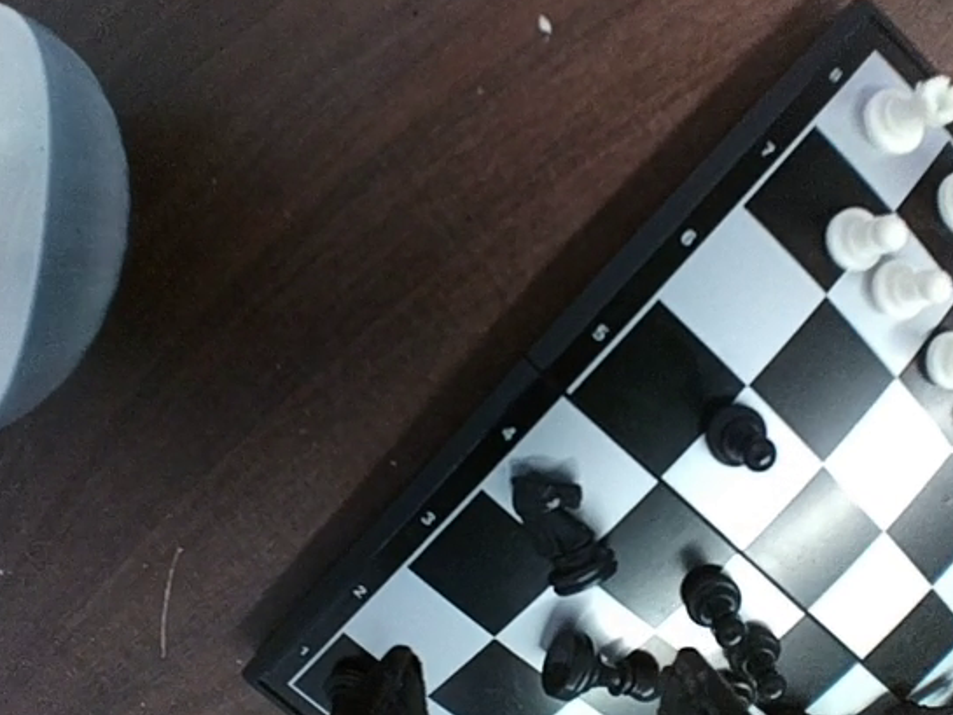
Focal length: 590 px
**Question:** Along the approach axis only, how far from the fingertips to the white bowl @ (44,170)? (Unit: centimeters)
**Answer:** 3.6 centimeters

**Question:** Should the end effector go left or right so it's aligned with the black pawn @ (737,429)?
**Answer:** right

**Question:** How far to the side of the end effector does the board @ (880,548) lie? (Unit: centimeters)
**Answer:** 9.7 centimeters right

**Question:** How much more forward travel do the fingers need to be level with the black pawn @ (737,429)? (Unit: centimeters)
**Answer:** 5.7 centimeters

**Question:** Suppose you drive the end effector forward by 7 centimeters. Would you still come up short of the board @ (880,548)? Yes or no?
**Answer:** no

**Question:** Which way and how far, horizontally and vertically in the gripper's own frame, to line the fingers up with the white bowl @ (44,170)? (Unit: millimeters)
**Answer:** 107 millimeters left, then 89 millimeters up

